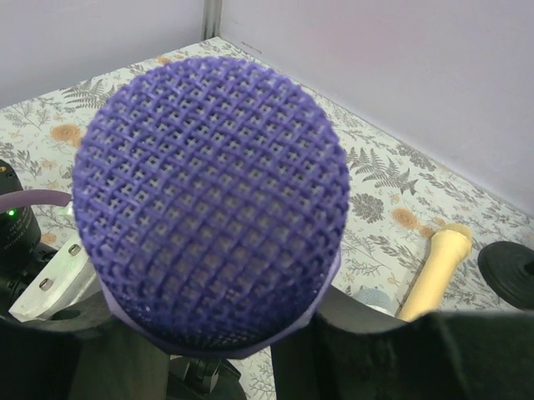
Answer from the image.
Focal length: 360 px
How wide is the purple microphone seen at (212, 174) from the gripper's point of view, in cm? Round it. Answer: 5 cm.
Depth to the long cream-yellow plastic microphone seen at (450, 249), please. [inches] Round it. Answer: 19 in.
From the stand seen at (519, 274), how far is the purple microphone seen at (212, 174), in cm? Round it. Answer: 60 cm.
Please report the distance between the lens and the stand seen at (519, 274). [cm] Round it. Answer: 49 cm.
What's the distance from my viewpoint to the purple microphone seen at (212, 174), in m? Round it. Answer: 0.06 m.
